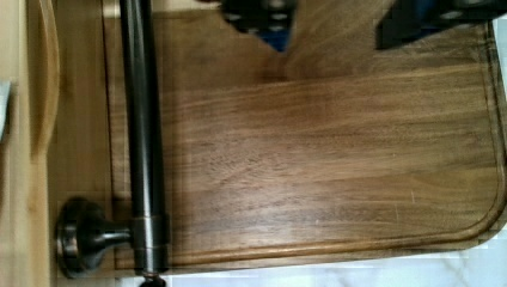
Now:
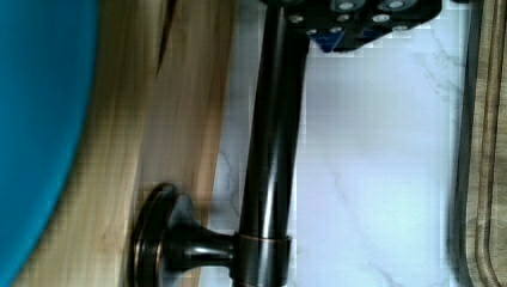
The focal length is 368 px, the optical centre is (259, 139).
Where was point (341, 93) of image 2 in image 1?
out of view
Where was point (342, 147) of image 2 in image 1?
out of view
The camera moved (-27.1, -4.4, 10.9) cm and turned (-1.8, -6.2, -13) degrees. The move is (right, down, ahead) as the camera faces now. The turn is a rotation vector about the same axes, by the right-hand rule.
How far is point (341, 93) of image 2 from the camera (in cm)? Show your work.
In image 1: out of view, so can't triangulate
Depth by eye ≈ 24.0 cm
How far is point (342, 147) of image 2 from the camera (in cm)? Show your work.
In image 1: out of view, so can't triangulate
Depth by eye ≈ 23.7 cm
